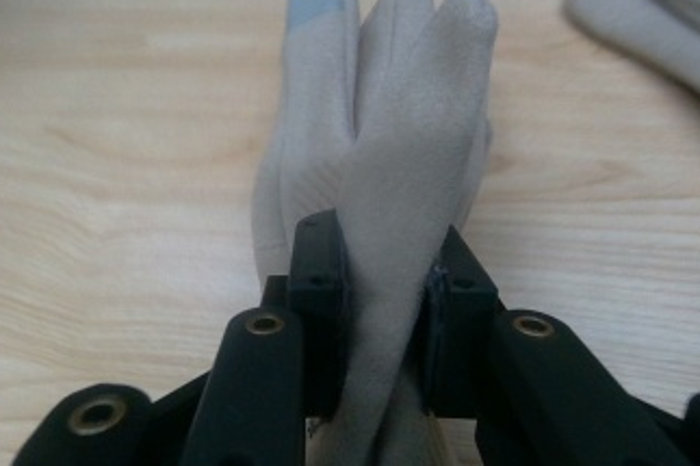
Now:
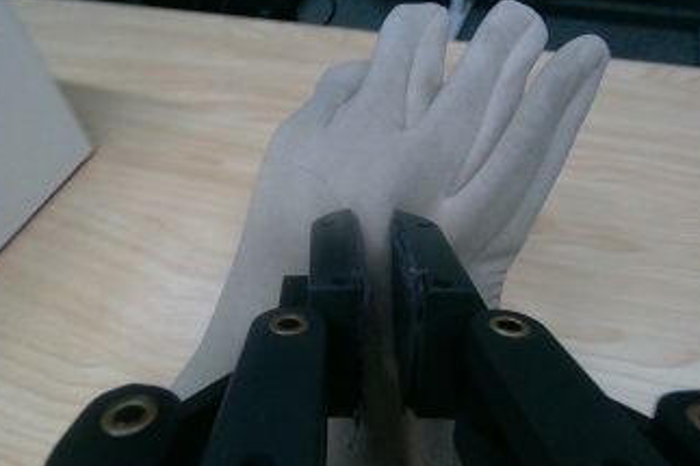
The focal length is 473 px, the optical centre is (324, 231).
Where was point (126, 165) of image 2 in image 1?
[10, 68]
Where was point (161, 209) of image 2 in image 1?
[64, 116]
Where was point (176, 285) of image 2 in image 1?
[97, 217]
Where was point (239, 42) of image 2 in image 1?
out of view
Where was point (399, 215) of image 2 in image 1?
moved
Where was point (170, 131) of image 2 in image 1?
[66, 13]
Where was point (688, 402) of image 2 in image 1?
on the gripper
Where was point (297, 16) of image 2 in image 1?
out of view
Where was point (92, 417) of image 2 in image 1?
on the gripper
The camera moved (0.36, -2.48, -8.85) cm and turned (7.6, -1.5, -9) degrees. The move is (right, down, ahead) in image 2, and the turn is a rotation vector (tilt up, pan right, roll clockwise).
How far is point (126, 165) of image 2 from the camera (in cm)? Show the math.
Match in image 1: (10, 68)
Lens distortion: small
With the camera's turn undone = (10, 68) rotated by (-7.6, 1.5, 9) degrees = (63, 94)
Parallax in y = 94 - 165 = -71 px
Pixels from centre = 94 - 231 = -137 px
Depth = (focal length * move down - pixels from centre * move ahead) / parallax = (473 * (-2.48) - (-137) * (-8.85)) / (-71) = (-1173.04 - 1212.45) / (-71) = -2385.49 / (-71) = 33.6 cm
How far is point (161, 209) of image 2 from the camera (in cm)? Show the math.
Match in image 1: (64, 116)
Lens distortion: small
With the camera's turn undone = (64, 116) rotated by (-7.6, 1.5, 9) degrees = (102, 145)
Parallax in y = 145 - 209 = -64 px
Pixels from centre = 145 - 231 = -86 px
Depth = (focal length * move down - pixels from centre * move ahead) / parallax = (473 * (-2.48) - (-86) * (-8.85)) / (-64) = (-1173.04 - 761.1) / (-64) = -1934.14 / (-64) = 30.2 cm
